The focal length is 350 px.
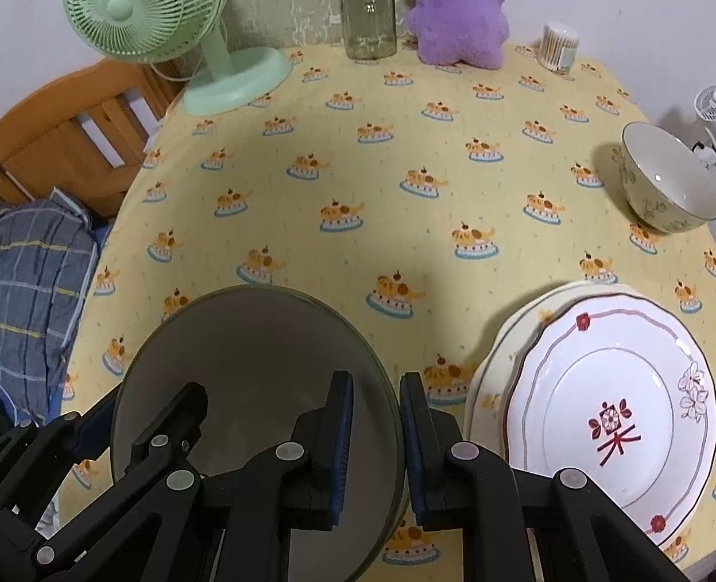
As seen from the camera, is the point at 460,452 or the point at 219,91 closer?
the point at 460,452

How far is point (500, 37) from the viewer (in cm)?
35.3

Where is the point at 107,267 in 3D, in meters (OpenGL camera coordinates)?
(-0.275, 0.026, -0.316)

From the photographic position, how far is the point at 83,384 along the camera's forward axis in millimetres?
262

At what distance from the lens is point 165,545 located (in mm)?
47

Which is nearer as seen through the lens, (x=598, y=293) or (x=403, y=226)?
(x=598, y=293)

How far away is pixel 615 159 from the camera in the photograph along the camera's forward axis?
0.311 meters

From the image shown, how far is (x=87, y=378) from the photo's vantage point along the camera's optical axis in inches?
10.39

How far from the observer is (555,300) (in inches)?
8.20

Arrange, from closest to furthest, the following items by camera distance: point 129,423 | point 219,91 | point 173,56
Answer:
point 129,423 → point 173,56 → point 219,91

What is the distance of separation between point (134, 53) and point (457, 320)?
456mm

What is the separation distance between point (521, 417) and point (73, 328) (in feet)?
2.998

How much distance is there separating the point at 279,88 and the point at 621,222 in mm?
450

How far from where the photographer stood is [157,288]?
298 millimetres

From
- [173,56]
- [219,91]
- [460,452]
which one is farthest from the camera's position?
[219,91]

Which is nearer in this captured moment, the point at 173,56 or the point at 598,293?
the point at 598,293

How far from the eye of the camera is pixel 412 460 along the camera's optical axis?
0.266 ft

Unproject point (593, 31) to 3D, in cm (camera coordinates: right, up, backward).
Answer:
(39.7, 44.9, -38.1)

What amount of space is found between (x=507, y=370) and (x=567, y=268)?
5.08 inches

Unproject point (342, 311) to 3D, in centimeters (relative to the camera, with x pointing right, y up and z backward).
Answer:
(-1.2, -1.6, -26.9)

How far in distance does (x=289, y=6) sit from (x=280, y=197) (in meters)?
0.371

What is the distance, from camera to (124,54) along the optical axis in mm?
283

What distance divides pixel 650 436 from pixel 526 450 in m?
0.111
